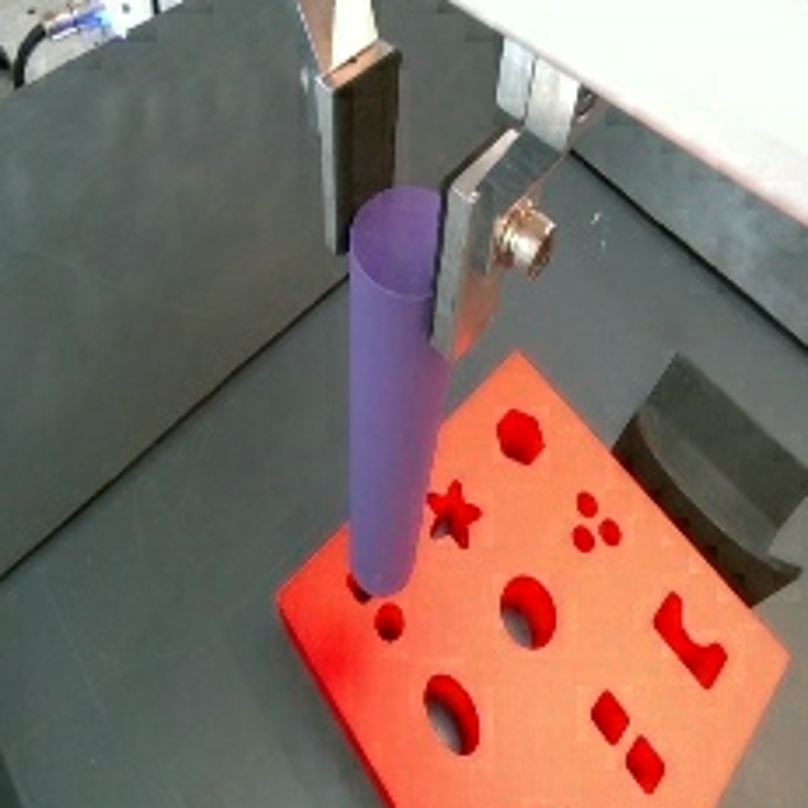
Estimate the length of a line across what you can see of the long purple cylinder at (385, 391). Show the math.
True size ≈ 3.0 cm
Edge pixels: (352, 391), (443, 392)
Size in pixels = √((443 − 352)² + (392 − 391)²) = 91 px
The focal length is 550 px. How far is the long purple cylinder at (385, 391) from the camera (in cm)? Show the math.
Distance from the camera = focal length × true size ÷ size in pixels = 550 × 3.0 ÷ 91 = 18.1 cm
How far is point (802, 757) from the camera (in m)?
0.351
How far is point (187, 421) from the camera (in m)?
0.437
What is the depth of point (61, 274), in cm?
37.7
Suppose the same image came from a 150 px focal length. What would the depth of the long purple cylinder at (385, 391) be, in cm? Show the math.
Distance from the camera = focal length × true size ÷ size in pixels = 150 × 3.0 ÷ 91 = 4.9 cm
